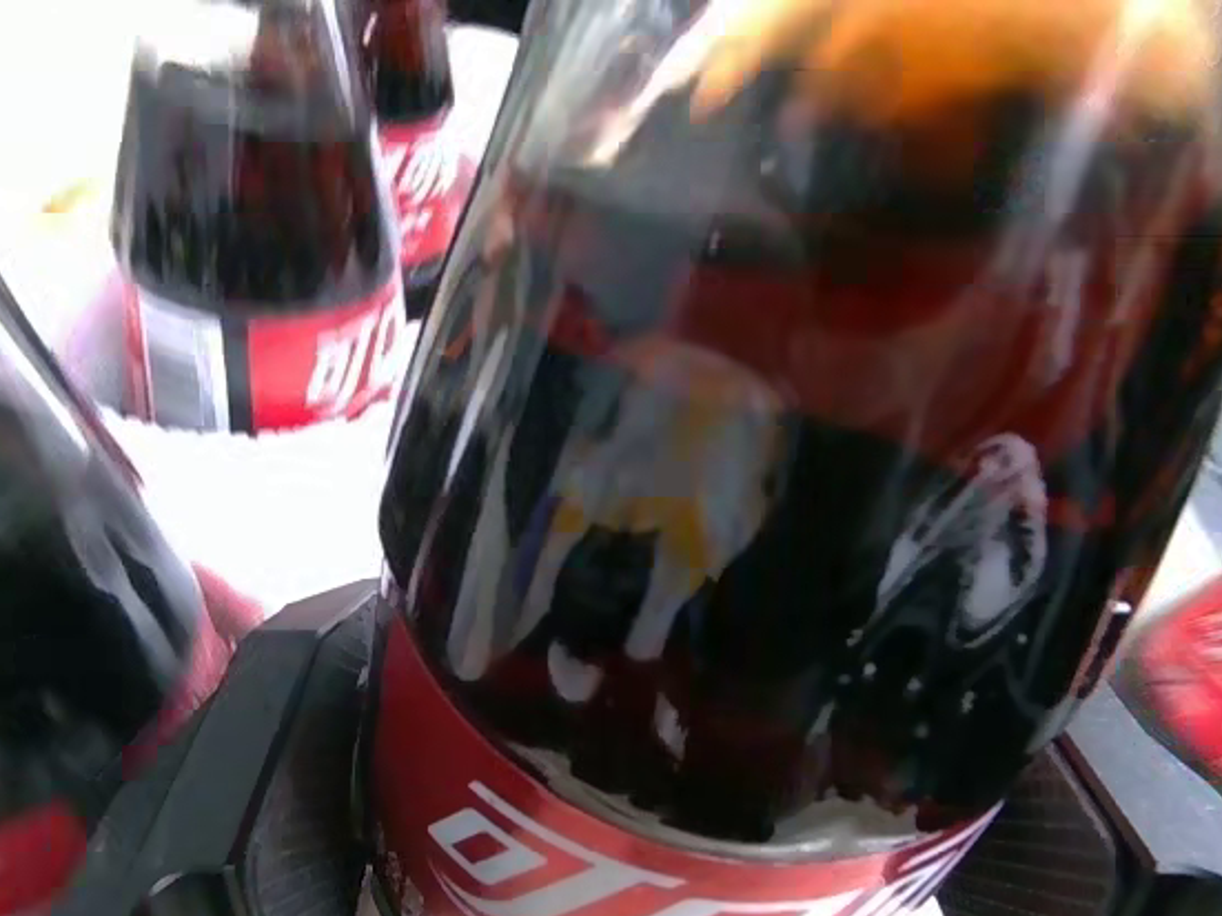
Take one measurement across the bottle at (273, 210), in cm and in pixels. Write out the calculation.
Physical span ~ 4.5 cm
Edges: (114, 228), (386, 199)
Apparent span = sqrt((386 - 114)**2 + (228 - 199)**2) = 274 px
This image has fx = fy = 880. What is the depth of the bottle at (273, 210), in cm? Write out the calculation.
Distance = focal length * physical span / apparent span = 880 * 4.5 / 274 = 14.5 cm
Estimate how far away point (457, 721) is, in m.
0.059
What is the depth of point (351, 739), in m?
0.077
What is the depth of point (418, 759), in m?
0.064
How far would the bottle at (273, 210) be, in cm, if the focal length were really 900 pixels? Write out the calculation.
Distance = focal length * physical span / apparent span = 900 * 4.5 / 274 = 14.8 cm
